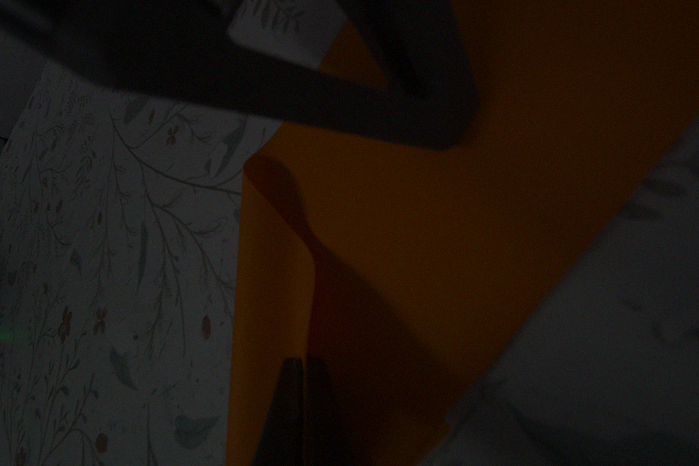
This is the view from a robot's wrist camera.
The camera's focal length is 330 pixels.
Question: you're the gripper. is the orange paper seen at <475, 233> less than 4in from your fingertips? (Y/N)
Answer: Y.

